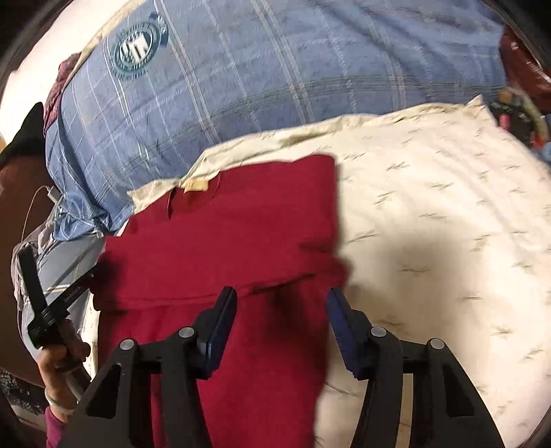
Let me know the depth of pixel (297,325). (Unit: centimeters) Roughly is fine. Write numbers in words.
thirteen centimetres
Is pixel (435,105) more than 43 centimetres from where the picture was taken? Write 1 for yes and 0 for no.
0
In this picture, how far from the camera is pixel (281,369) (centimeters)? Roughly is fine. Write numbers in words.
twelve centimetres
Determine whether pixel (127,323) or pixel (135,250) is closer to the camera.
pixel (127,323)
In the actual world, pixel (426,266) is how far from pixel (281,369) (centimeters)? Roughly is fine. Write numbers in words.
twelve centimetres
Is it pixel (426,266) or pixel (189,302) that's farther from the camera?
pixel (189,302)
